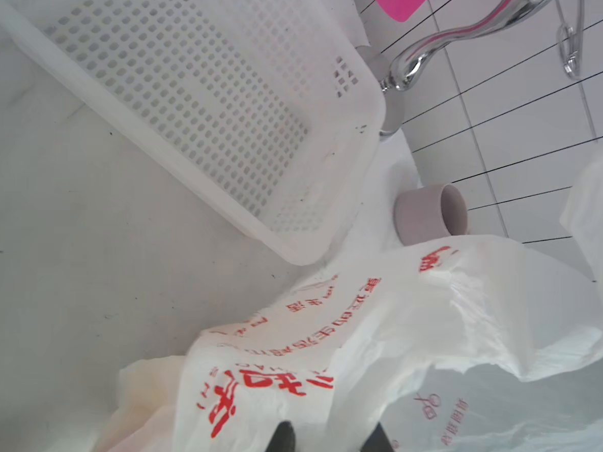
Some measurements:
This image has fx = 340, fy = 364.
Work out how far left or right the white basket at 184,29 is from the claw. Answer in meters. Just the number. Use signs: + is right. -0.151
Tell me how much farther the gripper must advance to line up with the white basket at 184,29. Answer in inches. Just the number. 15.6
